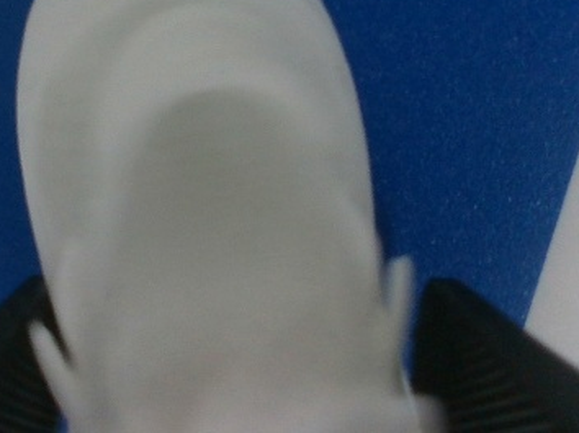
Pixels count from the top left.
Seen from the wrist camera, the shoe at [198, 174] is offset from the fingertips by 0.007 meters left.
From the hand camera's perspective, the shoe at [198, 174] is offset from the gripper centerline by 0.022 meters up.
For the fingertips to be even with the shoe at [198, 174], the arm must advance 0.013 meters.
